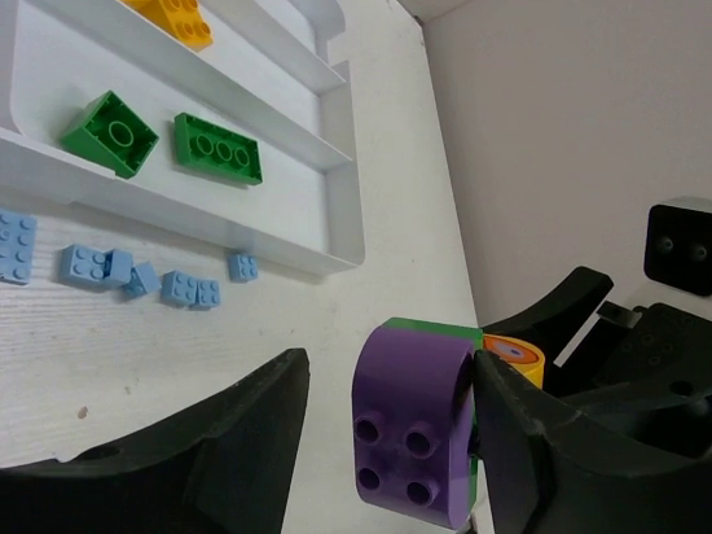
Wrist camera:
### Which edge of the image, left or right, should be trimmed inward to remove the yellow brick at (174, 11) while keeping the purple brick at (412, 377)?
left

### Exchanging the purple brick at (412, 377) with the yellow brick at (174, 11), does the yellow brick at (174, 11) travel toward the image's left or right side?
right

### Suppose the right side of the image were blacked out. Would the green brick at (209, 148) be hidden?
no

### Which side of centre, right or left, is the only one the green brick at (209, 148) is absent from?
right

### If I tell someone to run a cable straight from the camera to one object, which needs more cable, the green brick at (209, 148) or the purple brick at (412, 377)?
the green brick

